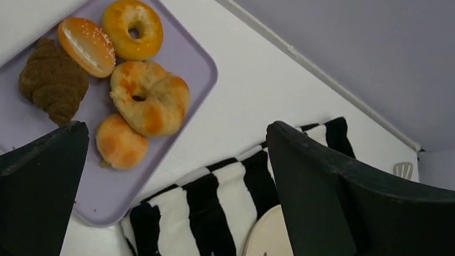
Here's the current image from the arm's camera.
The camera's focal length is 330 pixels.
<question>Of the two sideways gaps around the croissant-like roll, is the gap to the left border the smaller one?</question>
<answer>yes</answer>
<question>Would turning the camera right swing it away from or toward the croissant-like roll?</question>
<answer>away from</answer>
